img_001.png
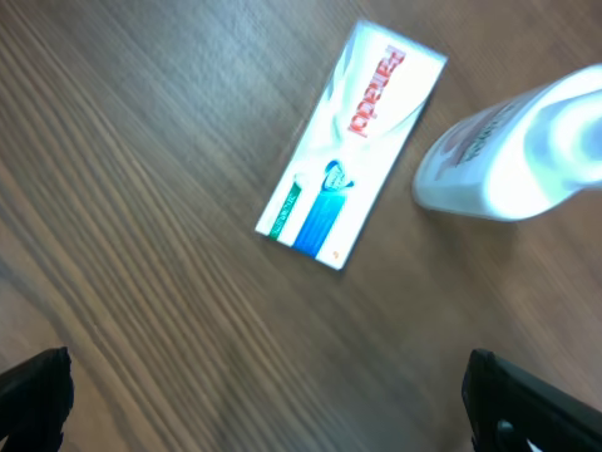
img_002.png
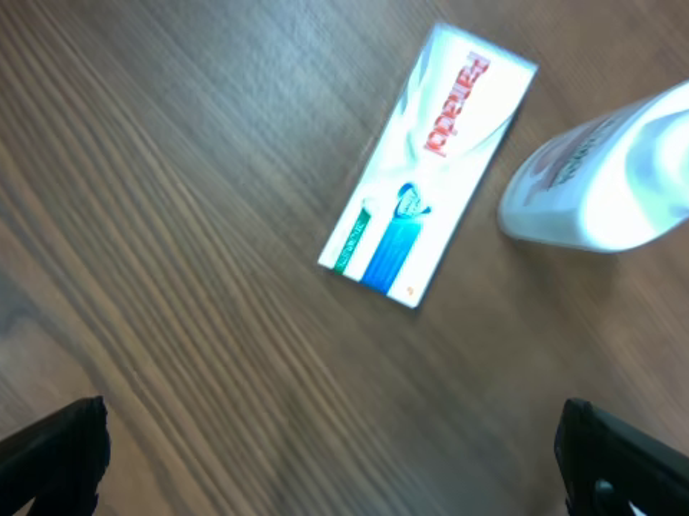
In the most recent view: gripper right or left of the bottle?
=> Left
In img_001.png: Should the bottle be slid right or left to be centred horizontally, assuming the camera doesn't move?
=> Left
